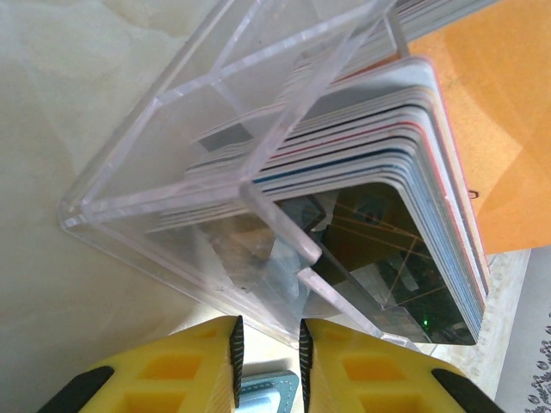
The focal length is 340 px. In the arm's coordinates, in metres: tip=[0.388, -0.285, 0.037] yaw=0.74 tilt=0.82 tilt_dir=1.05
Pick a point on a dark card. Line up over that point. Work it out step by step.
Dark card: at (379, 258)
Going straight down, the gripper lands at: (233, 310)
Error right in the picture ≈ -0.003 m
Error up in the picture ≈ 0.031 m
Picture right, in the arm's axes = (cos(yaw), sin(yaw)) = (cos(0.74), sin(0.74)) = (0.738, 0.674)
Picture up, in the arm's axes = (-sin(yaw), cos(yaw)) = (-0.674, 0.738)
Move = error right × picture right + error up × picture up = -0.003 × (0.738, 0.674) + 0.031 × (-0.674, 0.738) = (-0.023, 0.021) m
Target = tip + move = (0.388, -0.285) + (-0.023, 0.021) = (0.365, -0.264) m
Distance to move = √((-0.023)² + 0.021²) = 0.031 m
Lined up before moving (within 0.02 m)? 0.031 ≥ 0.02, so no
